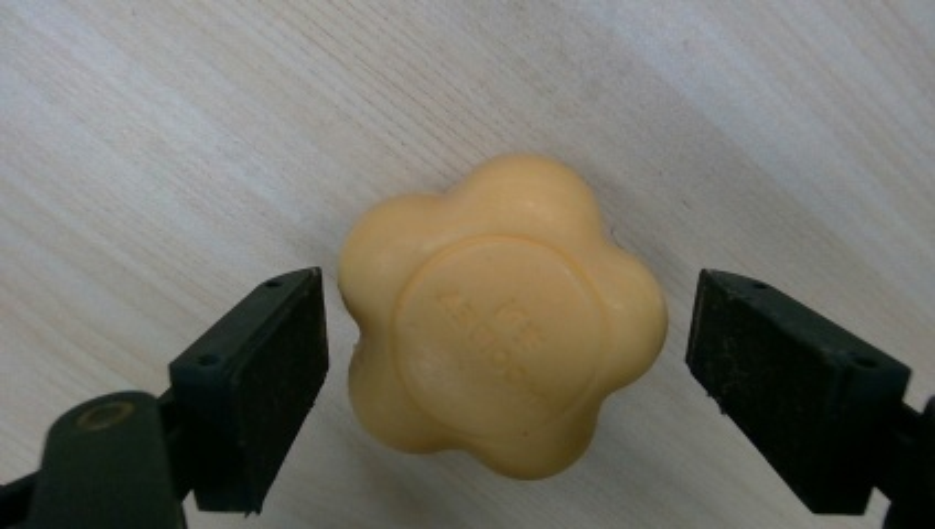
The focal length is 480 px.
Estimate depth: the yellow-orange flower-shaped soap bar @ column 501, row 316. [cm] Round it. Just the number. 9
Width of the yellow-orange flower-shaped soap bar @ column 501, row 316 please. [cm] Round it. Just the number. 6
